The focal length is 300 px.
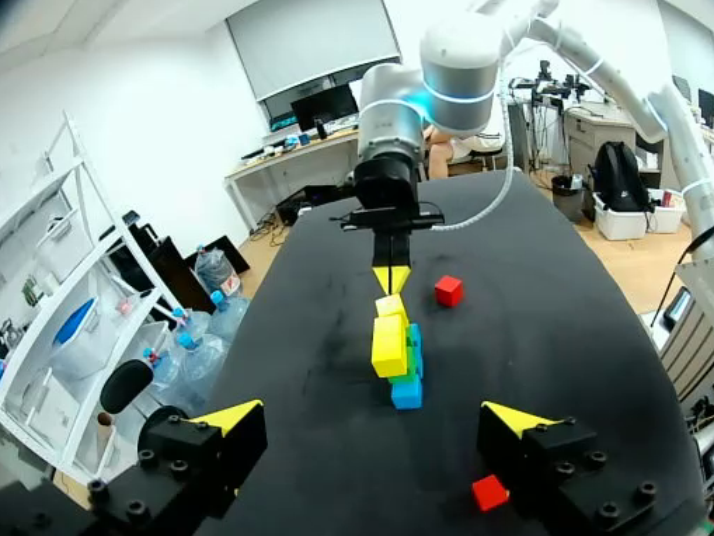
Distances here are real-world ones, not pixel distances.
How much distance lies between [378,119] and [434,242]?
10.91 inches

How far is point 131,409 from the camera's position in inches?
36.19

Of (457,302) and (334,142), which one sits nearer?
(457,302)

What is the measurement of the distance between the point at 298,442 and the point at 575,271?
0.493 metres

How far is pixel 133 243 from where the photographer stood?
1259 mm

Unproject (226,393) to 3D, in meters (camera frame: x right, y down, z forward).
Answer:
(-0.215, 0.198, 0.416)

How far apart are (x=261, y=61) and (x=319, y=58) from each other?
697 millimetres

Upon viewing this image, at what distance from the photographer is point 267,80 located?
2.884 metres

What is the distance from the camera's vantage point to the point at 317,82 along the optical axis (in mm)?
2926

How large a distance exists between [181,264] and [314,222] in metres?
1.387

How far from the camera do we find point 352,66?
272.7 centimetres

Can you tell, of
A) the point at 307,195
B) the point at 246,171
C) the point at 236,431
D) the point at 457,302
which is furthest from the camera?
the point at 307,195

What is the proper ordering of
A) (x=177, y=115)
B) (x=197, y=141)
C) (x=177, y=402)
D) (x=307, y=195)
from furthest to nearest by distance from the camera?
(x=307, y=195) > (x=197, y=141) > (x=177, y=115) > (x=177, y=402)

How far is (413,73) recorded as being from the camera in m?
0.378

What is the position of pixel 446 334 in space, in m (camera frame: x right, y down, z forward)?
(0.124, 0.091, 0.387)

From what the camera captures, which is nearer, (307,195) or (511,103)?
(511,103)

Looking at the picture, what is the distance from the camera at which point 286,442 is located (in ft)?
1.049

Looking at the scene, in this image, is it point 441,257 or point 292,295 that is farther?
point 292,295

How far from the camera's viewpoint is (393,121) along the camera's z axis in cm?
37.9

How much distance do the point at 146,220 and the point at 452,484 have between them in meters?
2.412

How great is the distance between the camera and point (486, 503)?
177 millimetres

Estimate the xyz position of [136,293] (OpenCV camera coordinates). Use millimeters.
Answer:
(-1344, 118, 1431)

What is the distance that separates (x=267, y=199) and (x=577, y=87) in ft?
11.124
